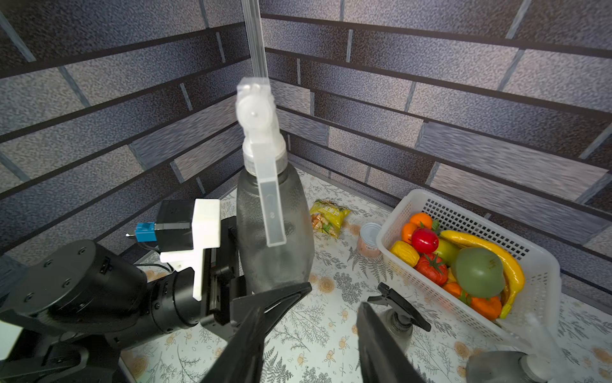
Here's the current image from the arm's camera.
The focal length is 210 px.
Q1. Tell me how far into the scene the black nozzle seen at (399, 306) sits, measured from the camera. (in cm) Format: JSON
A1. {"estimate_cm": 33.5}

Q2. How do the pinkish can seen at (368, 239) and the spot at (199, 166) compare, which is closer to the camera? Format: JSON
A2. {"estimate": "pinkish can seen at (368, 239)"}

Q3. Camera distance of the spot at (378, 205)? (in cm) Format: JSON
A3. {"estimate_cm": 77.2}

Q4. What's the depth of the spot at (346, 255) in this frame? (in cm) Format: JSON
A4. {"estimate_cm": 62.2}

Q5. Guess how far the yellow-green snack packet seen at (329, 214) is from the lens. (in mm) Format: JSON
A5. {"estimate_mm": 671}

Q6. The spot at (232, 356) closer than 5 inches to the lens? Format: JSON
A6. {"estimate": true}

